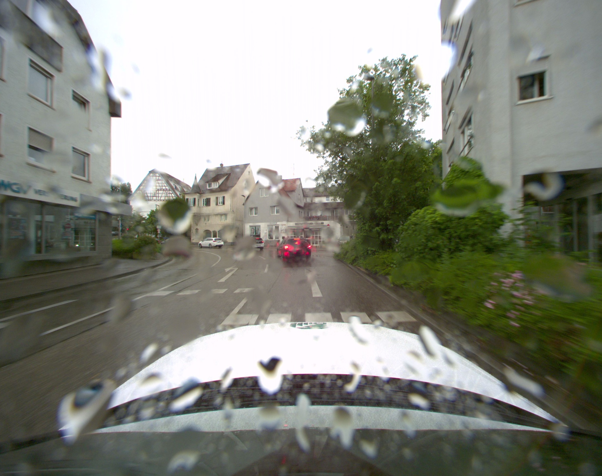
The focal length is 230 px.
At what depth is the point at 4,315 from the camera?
8070mm

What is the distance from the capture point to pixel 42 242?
9.25 metres

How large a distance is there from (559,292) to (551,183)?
299 inches

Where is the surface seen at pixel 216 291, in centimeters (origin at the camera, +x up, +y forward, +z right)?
(-159, 663, -260)

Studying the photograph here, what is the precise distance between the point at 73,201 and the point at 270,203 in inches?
1009

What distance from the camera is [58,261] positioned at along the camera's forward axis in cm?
1025

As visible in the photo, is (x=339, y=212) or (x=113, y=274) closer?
(x=113, y=274)

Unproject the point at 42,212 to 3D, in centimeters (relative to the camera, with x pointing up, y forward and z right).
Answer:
(98, 929, -1083)

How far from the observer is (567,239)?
778 centimetres

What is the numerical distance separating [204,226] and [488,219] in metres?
41.4

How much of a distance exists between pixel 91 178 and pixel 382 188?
15.0 meters

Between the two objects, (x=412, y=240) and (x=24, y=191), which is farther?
(x=24, y=191)

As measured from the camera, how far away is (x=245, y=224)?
3677 centimetres

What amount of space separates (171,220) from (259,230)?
24631 millimetres

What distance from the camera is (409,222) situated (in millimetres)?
5610

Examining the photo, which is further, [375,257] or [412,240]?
[375,257]

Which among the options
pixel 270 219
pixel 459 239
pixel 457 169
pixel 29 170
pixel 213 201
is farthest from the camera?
pixel 213 201

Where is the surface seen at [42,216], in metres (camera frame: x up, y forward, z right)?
(0.84, 9.27, -10.82)

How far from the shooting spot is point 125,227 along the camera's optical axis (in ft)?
84.9

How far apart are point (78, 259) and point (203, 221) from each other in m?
30.6

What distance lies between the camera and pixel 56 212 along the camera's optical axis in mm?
10496

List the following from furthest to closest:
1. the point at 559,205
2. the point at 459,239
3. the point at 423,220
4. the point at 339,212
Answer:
1. the point at 339,212
2. the point at 559,205
3. the point at 423,220
4. the point at 459,239

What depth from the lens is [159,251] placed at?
726 inches
